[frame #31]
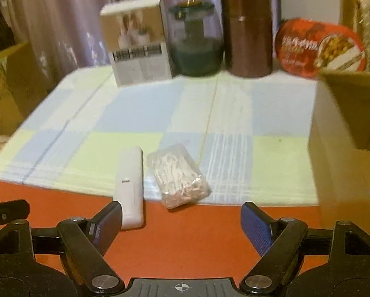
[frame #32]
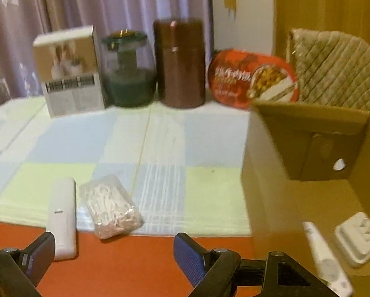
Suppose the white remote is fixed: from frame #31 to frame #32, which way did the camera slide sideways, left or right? right
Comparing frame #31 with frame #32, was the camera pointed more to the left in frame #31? yes
